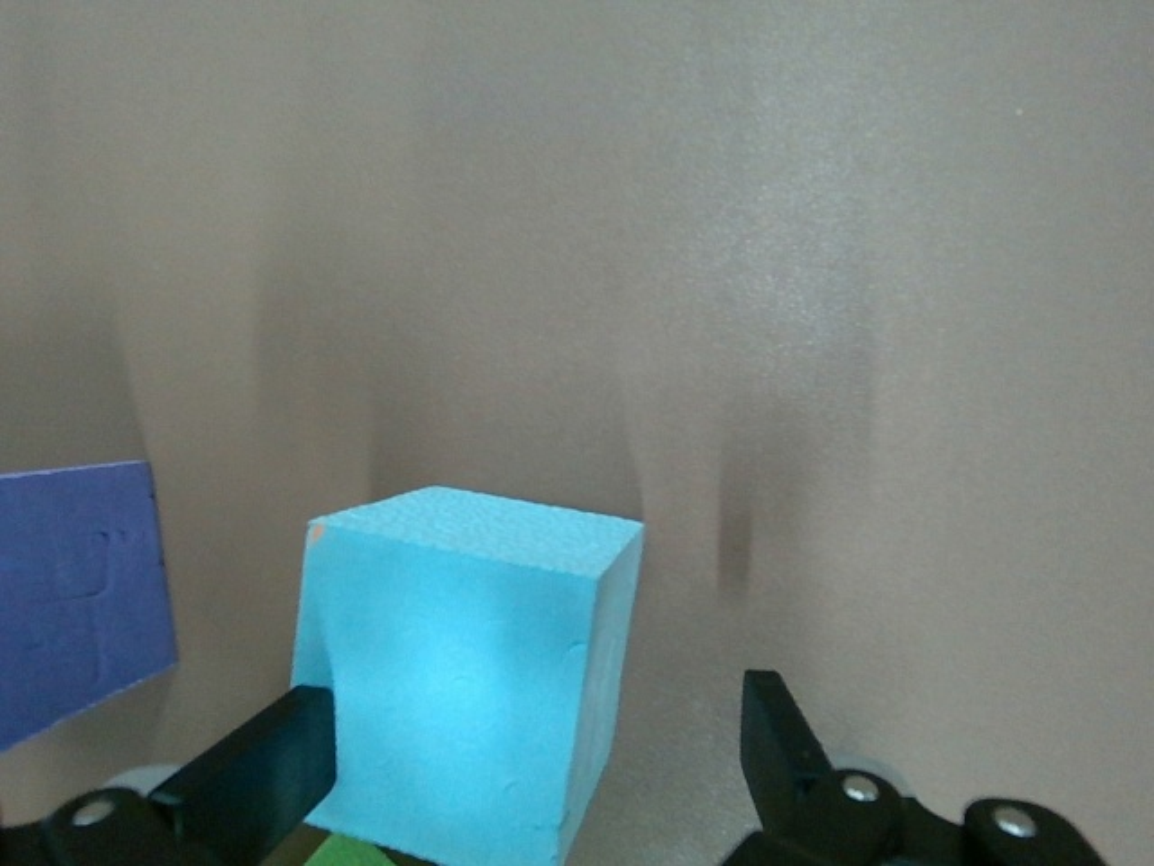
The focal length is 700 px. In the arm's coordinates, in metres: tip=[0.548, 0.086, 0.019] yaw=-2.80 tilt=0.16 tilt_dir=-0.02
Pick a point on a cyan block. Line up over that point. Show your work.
Cyan block: pixel (462, 626)
Going straight down, the gripper lands at: (538, 705)
Gap right in the picture ~ -0.007 m
Gap up in the picture ~ 0.029 m
Picture right, in the arm's axes = (cos(yaw), sin(yaw)) = (cos(-2.80), sin(-2.80)) = (-0.942, -0.335)
Picture up, in the arm's axes = (-sin(yaw), cos(yaw)) = (0.335, -0.942)
Move = gap right * picture right + gap up * picture up = -0.007 * (-0.942, -0.335) + 0.029 * (0.335, -0.942) = (0.016, -0.025) m
Goal = tip + move = (0.548, 0.086) + (0.016, -0.025) = (0.564, 0.061) m
Distance to move = sqrt(0.016**2 + (-0.025)**2) = 0.030 m
Lined up to begin with (within 0.02 m)? 0.030 >= 0.02, so no
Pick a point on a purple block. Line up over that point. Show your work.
Purple block: pixel (85, 617)
Going straight down, the gripper lands at: (538, 705)
Gap right in the picture ~ -0.119 m
Gap up in the picture ~ 0.018 m
Picture right, in the arm's axes = (cos(yaw), sin(yaw)) = (cos(-2.80), sin(-2.80)) = (-0.942, -0.335)
Picture up, in the arm's axes = (-sin(yaw), cos(yaw)) = (0.335, -0.942)
Move = gap right * picture right + gap up * picture up = -0.119 * (-0.942, -0.335) + 0.018 * (0.335, -0.942) = (0.118, 0.023) m
Goal = tip + move = (0.548, 0.086) + (0.118, 0.023) = (0.666, 0.109) m
Distance to move = sqrt(0.118**2 + 0.023**2) = 0.120 m
Lined up to begin with (within 0.02 m)? 0.120 >= 0.02, so no
